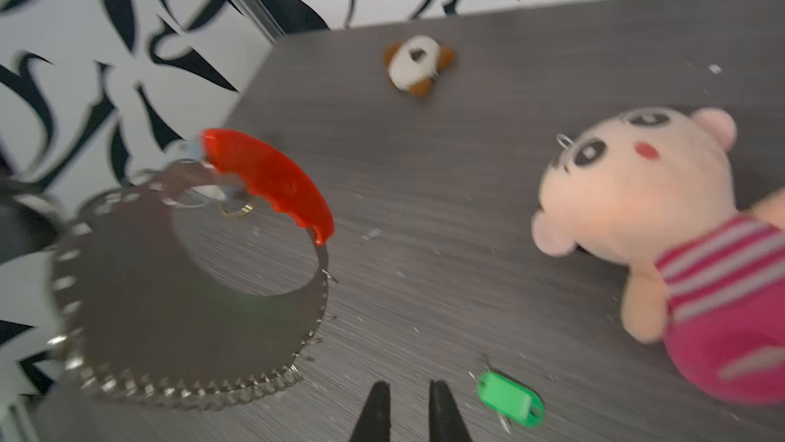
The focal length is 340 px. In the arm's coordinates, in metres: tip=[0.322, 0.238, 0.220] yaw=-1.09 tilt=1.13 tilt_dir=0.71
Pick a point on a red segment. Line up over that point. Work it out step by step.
Red segment: pixel (242, 155)
Going straight down, the gripper lands at: (531, 433)
Offset right in the image: about -0.085 m
Offset up in the image: about 0.104 m
Image right, in the arm's axes = (cos(yaw), sin(yaw)) = (cos(-1.09), sin(-1.09)) = (0.462, -0.887)
Image up, in the arm's axes = (-sin(yaw), cos(yaw)) = (0.887, 0.462)
Move = offset right * image right + offset up * image up = -0.085 * (0.462, -0.887) + 0.104 * (0.887, 0.462) = (0.053, 0.123) m
New position = tip + move = (0.322, 0.238) + (0.053, 0.123) = (0.375, 0.361) m
Distance to move = sqrt(0.053^2 + 0.123^2) = 0.134 m
Lined up already (within 0.02 m)? 0.134 >= 0.02, so no
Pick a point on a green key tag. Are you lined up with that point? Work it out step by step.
Green key tag: pixel (502, 392)
Going straight down, the gripper lands at: (531, 433)
Offset right in the image: about -0.017 m
Offset up in the image: about 0.024 m
Image right, in the arm's axes = (cos(yaw), sin(yaw)) = (cos(-1.09), sin(-1.09)) = (0.462, -0.887)
Image up, in the arm's axes = (-sin(yaw), cos(yaw)) = (0.887, 0.462)
Move = offset right * image right + offset up * image up = -0.017 * (0.462, -0.887) + 0.024 * (0.887, 0.462) = (0.013, 0.026) m
New position = tip + move = (0.322, 0.238) + (0.013, 0.026) = (0.335, 0.264) m
Distance to move = sqrt(0.013^2 + 0.026^2) = 0.029 m
Lined up (within 0.02 m)? 0.029 >= 0.02, so no
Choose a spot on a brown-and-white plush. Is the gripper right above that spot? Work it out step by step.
Brown-and-white plush: pixel (417, 59)
Going straight down, the gripper lands at: (531, 433)
Offset right in the image: about -0.058 m
Offset up in the image: about 0.383 m
Image right, in the arm's axes = (cos(yaw), sin(yaw)) = (cos(-1.09), sin(-1.09)) = (0.462, -0.887)
Image up, in the arm's axes = (-sin(yaw), cos(yaw)) = (0.887, 0.462)
Move = offset right * image right + offset up * image up = -0.058 * (0.462, -0.887) + 0.383 * (0.887, 0.462) = (0.313, 0.228) m
New position = tip + move = (0.322, 0.238) + (0.313, 0.228) = (0.635, 0.466) m
Distance to move = sqrt(0.313^2 + 0.228^2) = 0.387 m
Lined up (within 0.02 m)? 0.387 >= 0.02, so no
